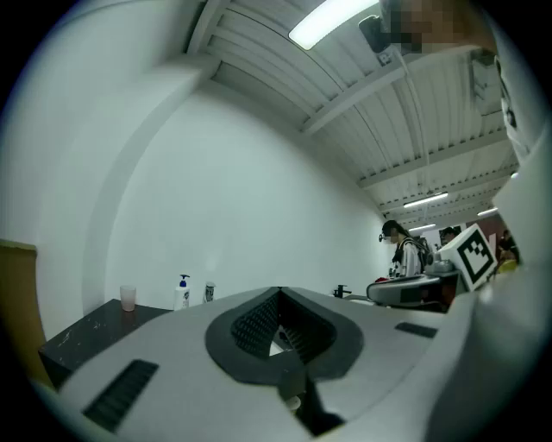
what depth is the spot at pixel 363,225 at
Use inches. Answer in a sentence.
The camera sees the spot at pixel 363,225 at a depth of 92.4 inches.

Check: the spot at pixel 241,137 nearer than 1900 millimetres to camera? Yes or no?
Yes.

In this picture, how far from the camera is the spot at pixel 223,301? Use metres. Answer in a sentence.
Along the camera's viewing axis, the spot at pixel 223,301 is 0.075 metres out.

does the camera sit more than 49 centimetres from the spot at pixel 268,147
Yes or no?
Yes.

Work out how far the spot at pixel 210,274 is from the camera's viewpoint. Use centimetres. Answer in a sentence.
The spot at pixel 210,274 appears at a camera distance of 66.2 centimetres.

